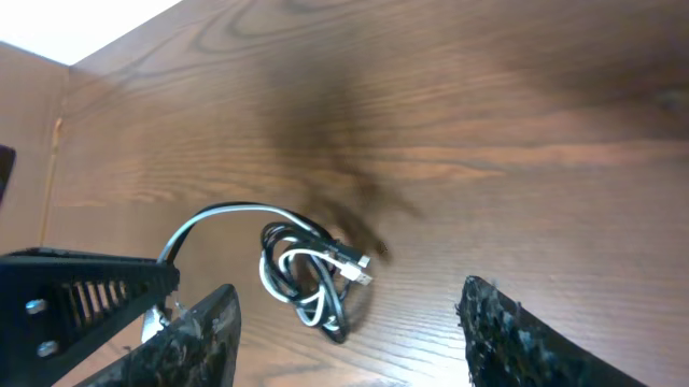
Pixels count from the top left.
**Given the spot at pixel x=554, y=116 and the spot at pixel x=123, y=120, return the one farther from the camera.**
The spot at pixel x=123, y=120 lies farther out.

**Along the viewing direction, how far away is the spot at pixel x=515, y=368?**
I'd estimate 0.082 metres.

**So how far away from us is the spot at pixel x=521, y=113 in this picture?**
The camera is 0.283 metres from the spot at pixel x=521, y=113.

**Give me the depth of the spot at pixel x=78, y=36.**
Somewhere near 0.713 metres.

